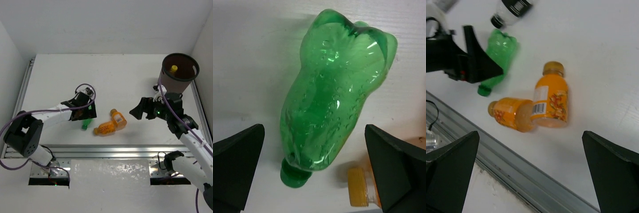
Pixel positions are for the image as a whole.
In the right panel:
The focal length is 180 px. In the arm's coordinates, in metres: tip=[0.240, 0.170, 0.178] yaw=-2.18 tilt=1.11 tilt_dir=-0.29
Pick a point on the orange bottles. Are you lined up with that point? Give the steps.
Orange bottles: pixel (552, 100)
Spot straight below the gripper: (587, 136)
Gap right in the picture ≈ -0.036 m
Gap up in the picture ≈ 0.058 m
Picture right, in the arm's axes = (cos(yaw), sin(yaw)) = (cos(-2.18), sin(-2.18)) = (-0.572, -0.820)
Picture up, in the arm's axes = (-sin(yaw), cos(yaw)) = (0.820, -0.572)
Move = gap right × picture right + gap up × picture up = -0.036 × (-0.572, -0.820) + 0.058 × (0.820, -0.572) = (0.068, -0.004) m
Goal = tip + move = (0.240, 0.170) + (0.068, -0.004) = (0.308, 0.166) m
Length of the move = √(0.068² + (-0.004)²) = 0.068 m
Lined up (within 0.02 m)? 0.068 ≥ 0.02, so no
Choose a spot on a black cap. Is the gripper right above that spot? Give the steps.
Black cap: pixel (496, 21)
Spot straight below the gripper: (587, 136)
Gap right in the picture ≈ -0.190 m
Gap up in the picture ≈ 0.277 m
Picture right, in the arm's axes = (cos(yaw), sin(yaw)) = (cos(-2.18), sin(-2.18)) = (-0.572, -0.820)
Picture up, in the arm's axes = (-sin(yaw), cos(yaw)) = (0.820, -0.572)
Move = gap right × picture right + gap up × picture up = -0.190 × (-0.572, -0.820) + 0.277 × (0.820, -0.572) = (0.336, -0.003) m
Goal = tip + move = (0.240, 0.170) + (0.336, -0.003) = (0.576, 0.167) m
Length of the move = √(0.336² + (-0.003)²) = 0.336 m
Lined up (within 0.02 m)? 0.336 ≥ 0.02, so no
